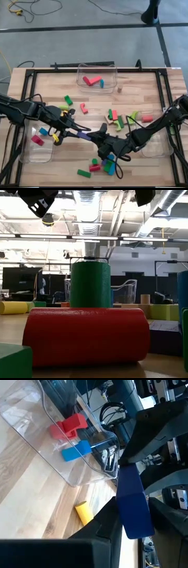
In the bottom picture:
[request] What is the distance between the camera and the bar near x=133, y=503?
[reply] Looks like 87 millimetres.
